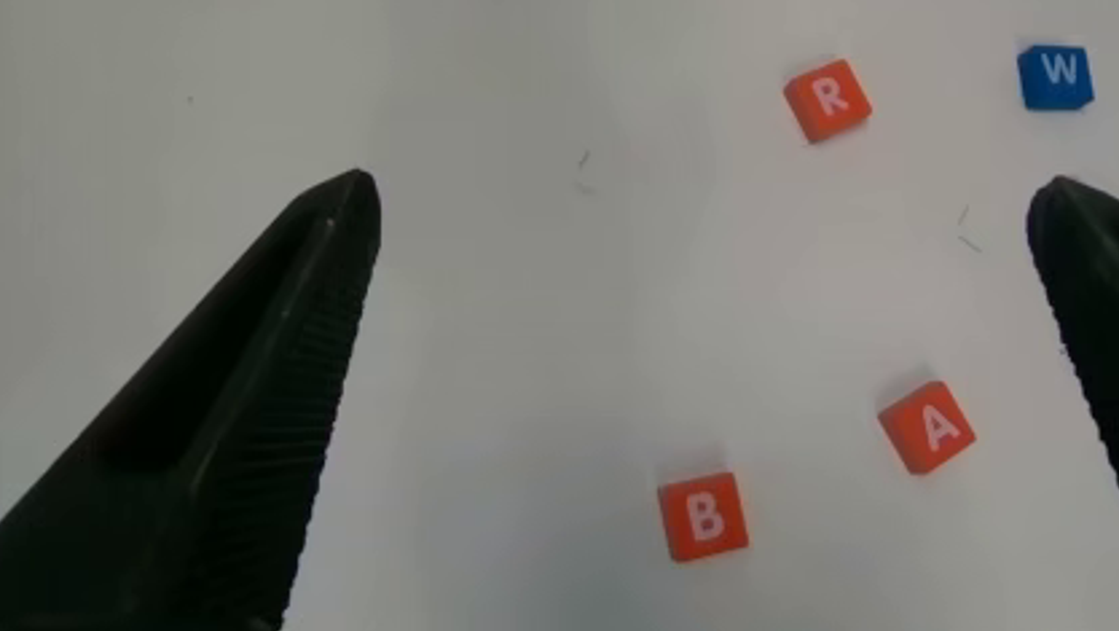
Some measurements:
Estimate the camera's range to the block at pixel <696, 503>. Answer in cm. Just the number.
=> 34.4
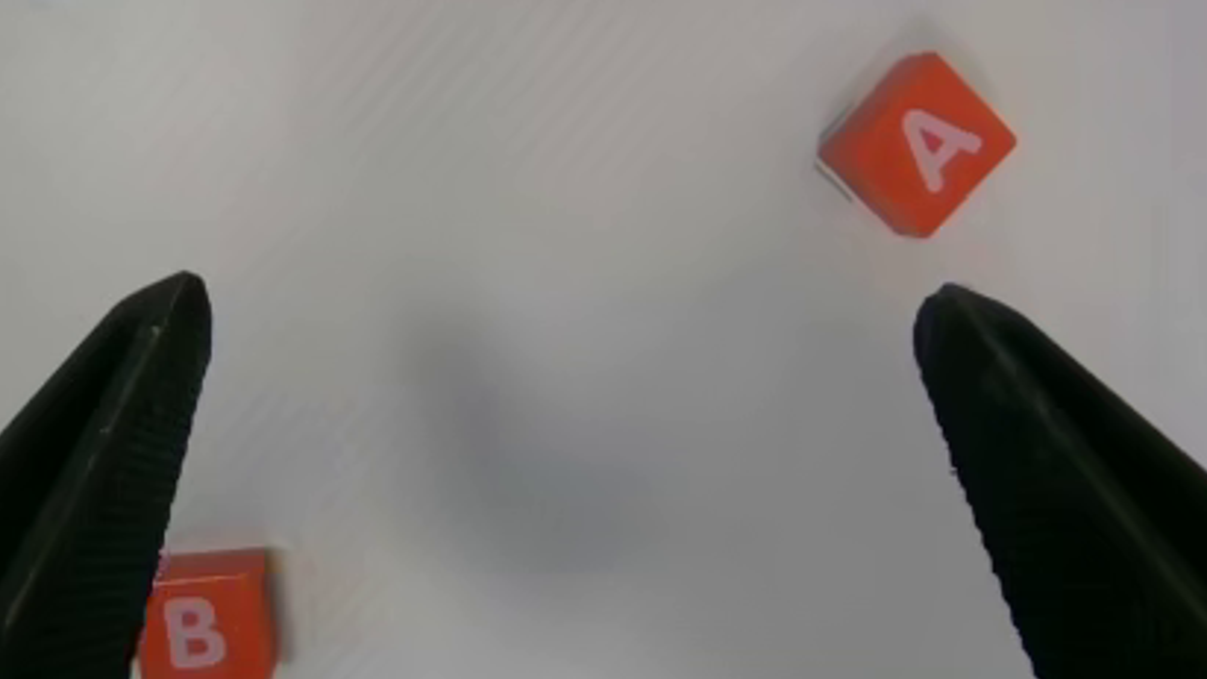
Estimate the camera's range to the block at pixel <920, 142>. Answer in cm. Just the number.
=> 20.8
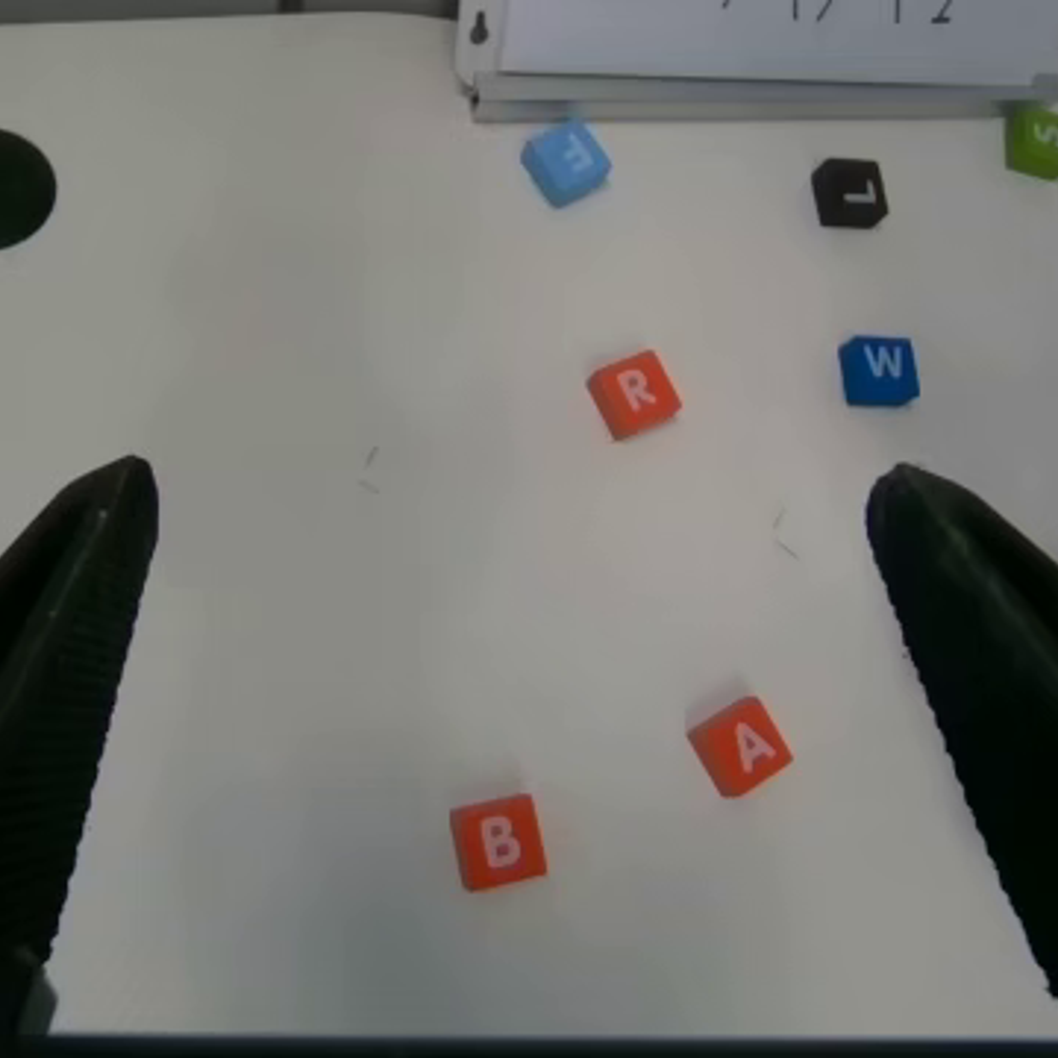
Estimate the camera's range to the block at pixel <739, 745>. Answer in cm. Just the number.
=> 37.7
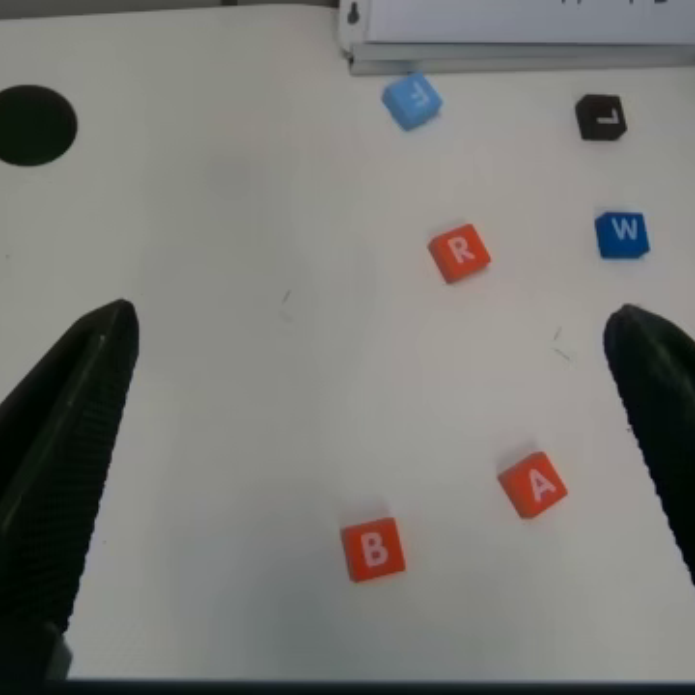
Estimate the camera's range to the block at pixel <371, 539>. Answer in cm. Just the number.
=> 34.8
